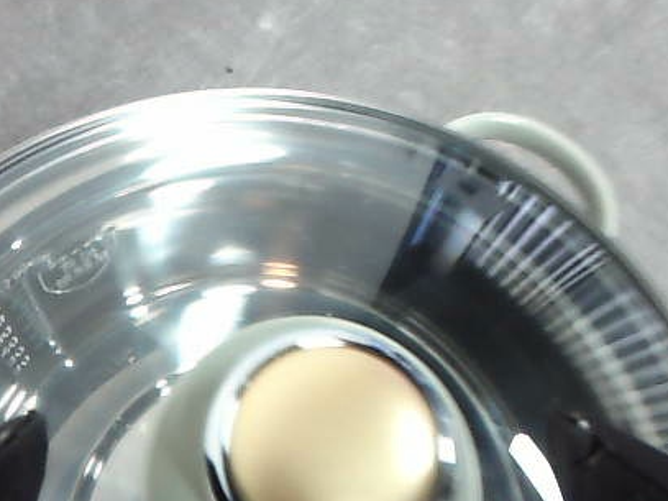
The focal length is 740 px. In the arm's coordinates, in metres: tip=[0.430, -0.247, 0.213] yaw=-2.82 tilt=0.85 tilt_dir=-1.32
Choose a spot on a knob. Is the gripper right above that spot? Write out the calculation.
Knob: at (320, 495)
Spot straight below the gripper: (296, 435)
Error right in the image ≈ 0.004 m
Error up in the image ≈ -0.011 m
Image right, in the arm's axes = (cos(yaw), sin(yaw)) = (cos(-2.82), sin(-2.82)) = (-0.949, -0.316)
Image up, in the arm's axes = (-sin(yaw), cos(yaw)) = (0.316, -0.949)
Move = error right × image right + error up × image up = 0.004 × (-0.949, -0.316) + (-0.011) × (0.316, -0.949) = (-0.007, 0.009) m
New position = tip + move = (0.430, -0.247) + (-0.007, 0.009) = (0.423, -0.238) m
Distance to move = √((-0.007)² + 0.009²) = 0.011 m
Lined up (within 0.02 m)? 0.011 < 0.02, so yes
